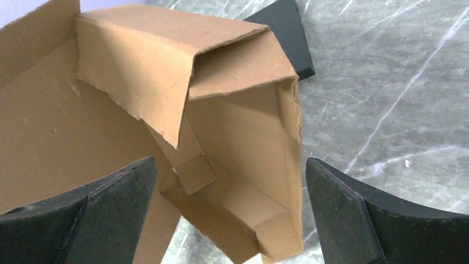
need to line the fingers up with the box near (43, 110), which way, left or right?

Compared with the jaws, the box near (43, 110) is off to the left.

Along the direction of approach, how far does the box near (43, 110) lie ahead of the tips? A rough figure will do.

Looking down the gripper's axis, the fingertips are behind the box near (43, 110) by 3 in.

